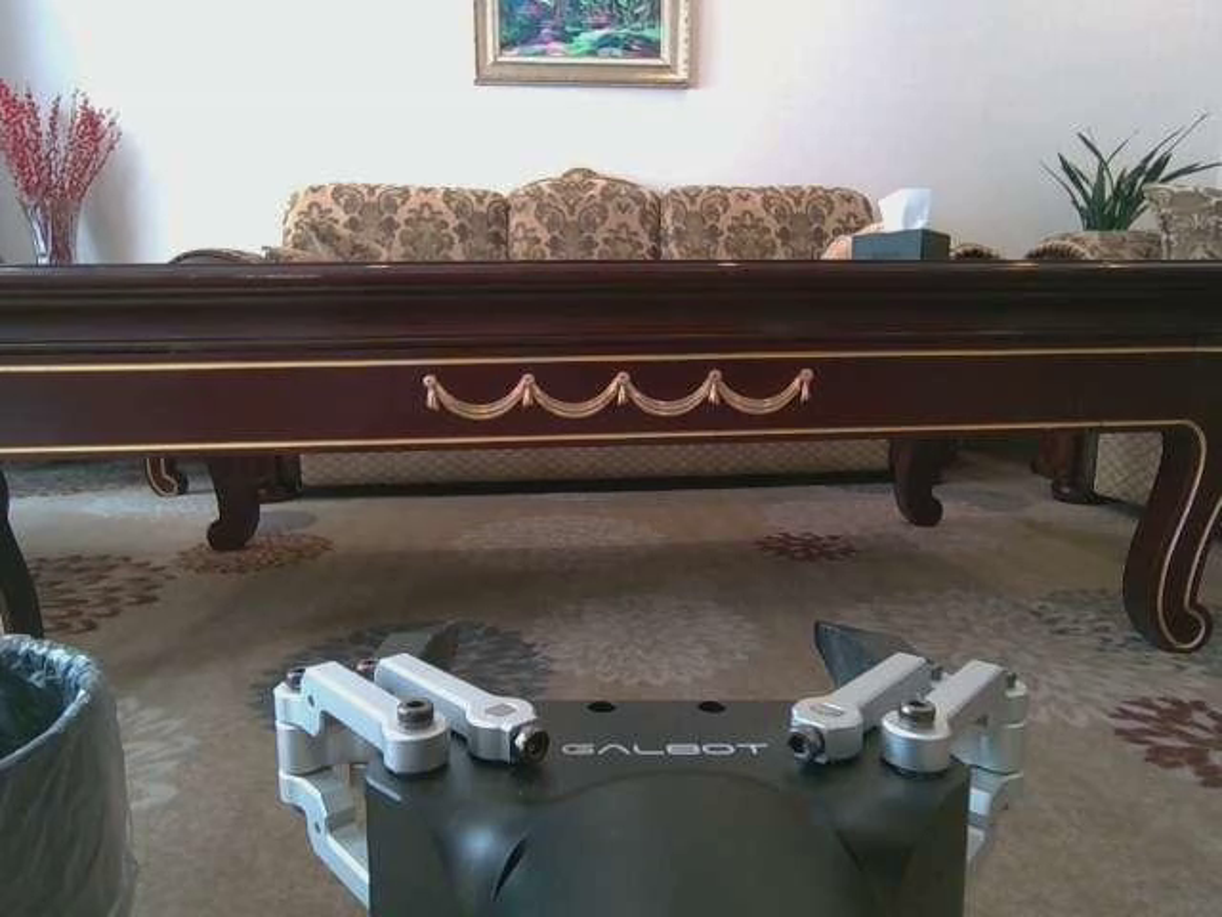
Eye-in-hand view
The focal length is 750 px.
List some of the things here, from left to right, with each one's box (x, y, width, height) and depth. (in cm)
1. gray trash can: [0, 636, 136, 281], 33.3 cm
2. red berry branch: [0, 80, 120, 168], 251.7 cm
3. beige floral carpet: [10, 458, 1212, 459], 124.9 cm
4. glass vase: [23, 201, 57, 65], 251.6 cm
5. floral patterned sofa: [176, 168, 712, 319], 255.2 cm
6. gold framed painting: [474, 0, 225, 88], 272.7 cm
7. tissue box: [852, 229, 99, 31], 119.6 cm
8. green potted plant: [1044, 115, 178, 143], 275.7 cm

